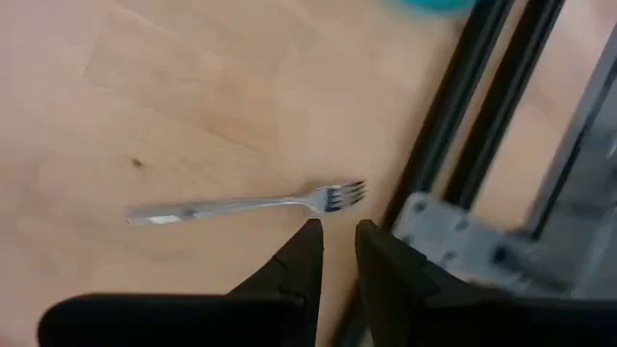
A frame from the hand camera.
Am I, at my fingertips, closer than 10 inches to the utensil at pixel (329, 199)? Write 1 for yes and 0 for no.
1
